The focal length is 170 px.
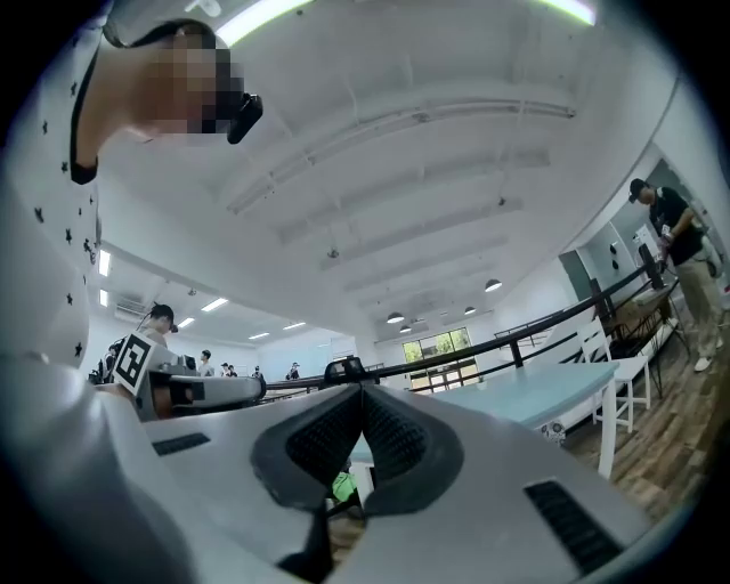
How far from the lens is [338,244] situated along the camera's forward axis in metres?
3.83

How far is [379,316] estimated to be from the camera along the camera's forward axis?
289.67 inches

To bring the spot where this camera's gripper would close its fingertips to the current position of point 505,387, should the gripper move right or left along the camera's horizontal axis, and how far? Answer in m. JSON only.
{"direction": "right", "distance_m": 0.803}

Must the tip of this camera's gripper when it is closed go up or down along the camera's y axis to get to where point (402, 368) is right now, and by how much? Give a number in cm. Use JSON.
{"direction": "down", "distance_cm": 55.5}

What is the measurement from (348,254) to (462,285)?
489.5 centimetres

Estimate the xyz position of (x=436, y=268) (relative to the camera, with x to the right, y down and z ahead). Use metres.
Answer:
(2.366, -0.949, 5.372)

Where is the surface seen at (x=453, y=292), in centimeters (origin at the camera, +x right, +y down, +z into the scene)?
(363.0, -19.9, 655.4)

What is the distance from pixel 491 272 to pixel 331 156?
6.90 metres

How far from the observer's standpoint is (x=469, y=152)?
206.3 cm

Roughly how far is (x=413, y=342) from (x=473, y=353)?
5.95 m

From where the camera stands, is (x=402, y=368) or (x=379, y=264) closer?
(x=402, y=368)

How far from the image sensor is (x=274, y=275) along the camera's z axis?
3.00 m

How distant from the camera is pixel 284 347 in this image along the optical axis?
6171mm

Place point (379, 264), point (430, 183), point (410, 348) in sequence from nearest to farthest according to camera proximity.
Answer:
1. point (430, 183)
2. point (379, 264)
3. point (410, 348)

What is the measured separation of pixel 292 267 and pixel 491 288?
17.243 feet

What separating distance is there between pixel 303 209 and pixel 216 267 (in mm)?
1676

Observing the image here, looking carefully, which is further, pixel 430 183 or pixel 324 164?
pixel 430 183

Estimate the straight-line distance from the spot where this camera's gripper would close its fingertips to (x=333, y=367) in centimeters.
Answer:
136.3

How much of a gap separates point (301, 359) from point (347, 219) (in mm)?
5156

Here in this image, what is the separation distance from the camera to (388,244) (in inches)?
157.27

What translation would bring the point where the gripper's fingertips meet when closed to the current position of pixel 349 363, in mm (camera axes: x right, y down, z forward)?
(-113, 483, 1238)

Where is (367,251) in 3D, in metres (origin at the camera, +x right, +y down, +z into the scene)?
(0.086, -1.124, 4.117)

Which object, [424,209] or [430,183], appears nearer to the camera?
[430,183]

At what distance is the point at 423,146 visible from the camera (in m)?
1.98

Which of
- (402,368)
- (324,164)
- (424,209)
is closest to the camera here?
(402,368)

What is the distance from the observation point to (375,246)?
159.66 inches

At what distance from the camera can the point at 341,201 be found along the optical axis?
273.3cm
